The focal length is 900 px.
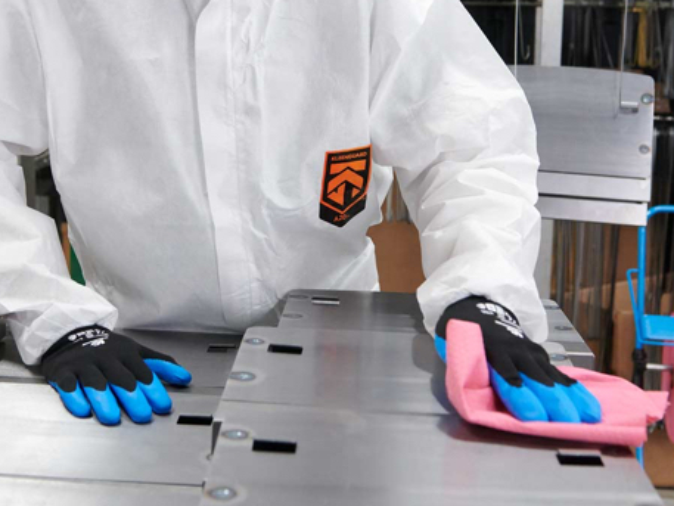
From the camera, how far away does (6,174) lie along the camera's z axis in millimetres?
1221

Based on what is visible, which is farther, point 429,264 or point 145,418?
point 429,264

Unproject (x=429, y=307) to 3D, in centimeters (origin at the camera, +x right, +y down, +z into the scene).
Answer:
(10, 6, 99)

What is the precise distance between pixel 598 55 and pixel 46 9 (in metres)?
2.40

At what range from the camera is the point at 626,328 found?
3.06m

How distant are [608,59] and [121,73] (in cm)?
237

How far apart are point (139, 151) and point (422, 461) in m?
0.69

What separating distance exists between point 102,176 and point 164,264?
147 millimetres

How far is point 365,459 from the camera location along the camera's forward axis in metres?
0.67

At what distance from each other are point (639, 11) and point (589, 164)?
1.08 metres

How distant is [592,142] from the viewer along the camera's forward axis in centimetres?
230

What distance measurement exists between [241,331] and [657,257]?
91.5 inches

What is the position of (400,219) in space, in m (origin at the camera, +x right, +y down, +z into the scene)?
(0.21, -0.11, 3.05)

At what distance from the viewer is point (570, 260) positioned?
3189mm

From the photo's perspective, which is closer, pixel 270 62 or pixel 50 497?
pixel 50 497

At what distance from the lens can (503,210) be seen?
3.61 feet

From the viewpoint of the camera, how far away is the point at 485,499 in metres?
0.62

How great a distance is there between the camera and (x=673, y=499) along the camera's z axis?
9.74 ft

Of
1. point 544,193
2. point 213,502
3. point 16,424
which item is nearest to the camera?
point 213,502

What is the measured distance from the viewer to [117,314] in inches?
47.0

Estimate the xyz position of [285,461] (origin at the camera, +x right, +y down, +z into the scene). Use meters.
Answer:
(-0.04, 0.15, 0.66)

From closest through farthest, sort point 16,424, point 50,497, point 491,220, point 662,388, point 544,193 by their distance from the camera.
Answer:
point 50,497, point 16,424, point 491,220, point 544,193, point 662,388

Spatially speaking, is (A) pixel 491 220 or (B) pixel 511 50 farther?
(B) pixel 511 50
